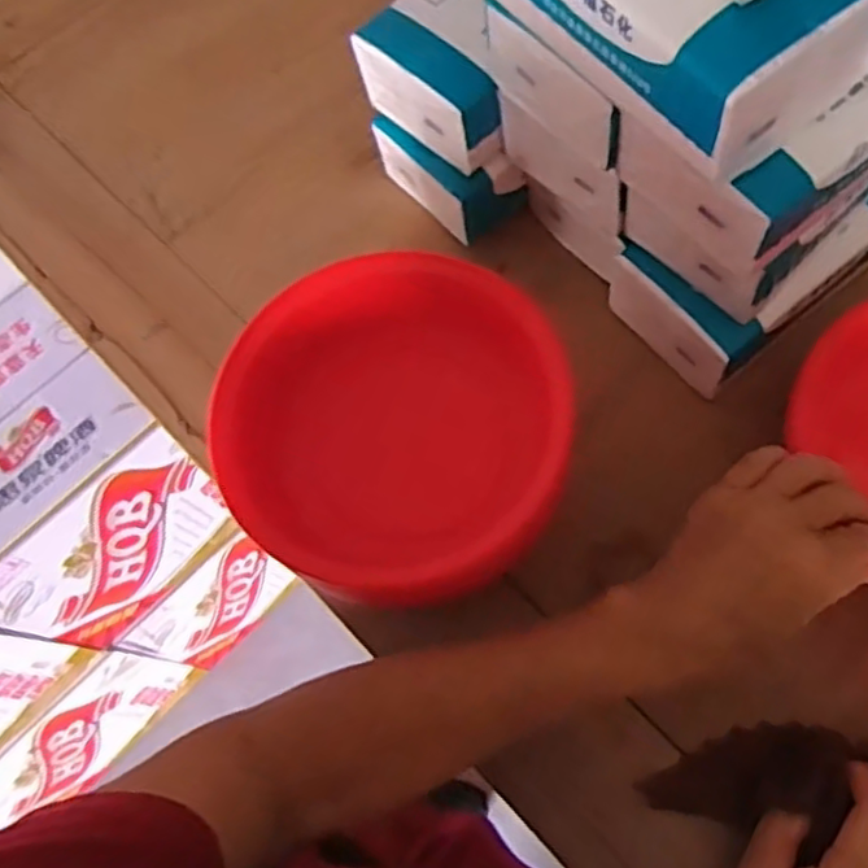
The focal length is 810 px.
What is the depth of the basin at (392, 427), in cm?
41.4
